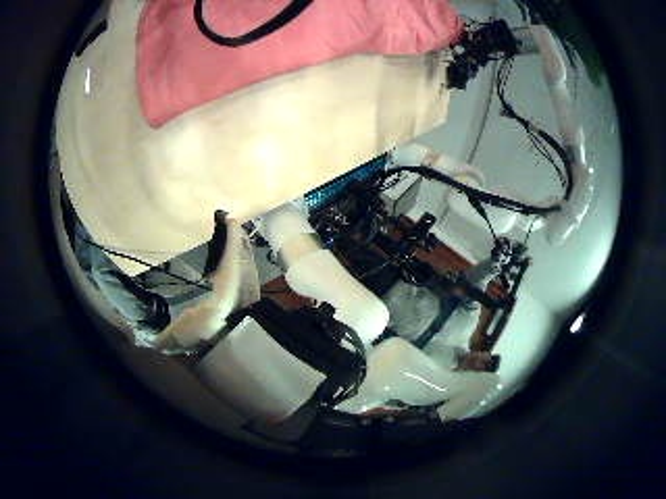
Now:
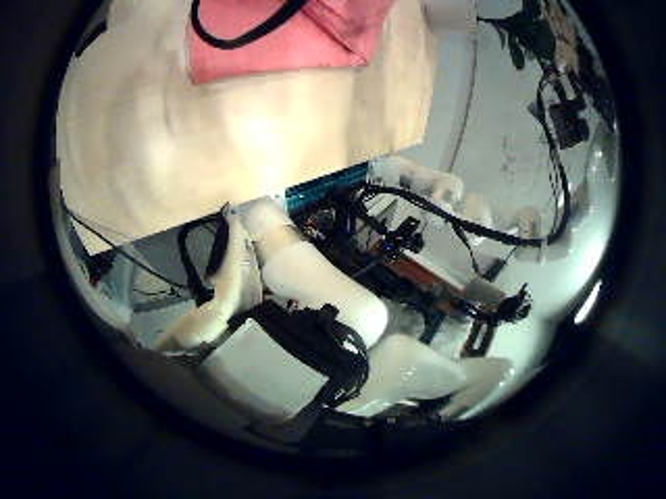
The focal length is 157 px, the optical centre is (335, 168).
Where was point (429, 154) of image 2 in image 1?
[455, 132]
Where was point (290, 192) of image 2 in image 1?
[308, 192]
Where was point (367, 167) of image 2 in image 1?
[386, 157]
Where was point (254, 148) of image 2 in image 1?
[268, 165]
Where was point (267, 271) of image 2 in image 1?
[289, 276]
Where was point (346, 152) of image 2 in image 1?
[363, 150]
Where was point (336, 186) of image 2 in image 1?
[356, 176]
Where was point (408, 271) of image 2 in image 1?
[430, 249]
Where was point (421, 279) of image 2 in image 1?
[441, 259]
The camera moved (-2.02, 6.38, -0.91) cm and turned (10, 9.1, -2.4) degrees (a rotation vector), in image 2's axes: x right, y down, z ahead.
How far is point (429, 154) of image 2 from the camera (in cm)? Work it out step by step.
Same point in image 1: (455, 132)
Lens distortion: too large to triangulate
Depth by eye ≈ 116.0 cm
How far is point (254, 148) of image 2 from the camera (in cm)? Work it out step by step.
Same point in image 1: (268, 165)
Lens distortion: small
Corrected for the turn = (268, 165) rotated by (-10, -9.1, 2.4) degrees = (235, 190)
Shift in y = 190 − 148 = 42 px
Pixels from centre = 190 − 168 = 22 px
Depth = (focal length × move down − pixels from centre × move ahead) ÷ shift = (157 × 6.38 − 22 × (-0.91)) ÷ 42 = (1001.66 − (-20.02)) ÷ 42 = 1021.68 ÷ 42 = 24.3 cm
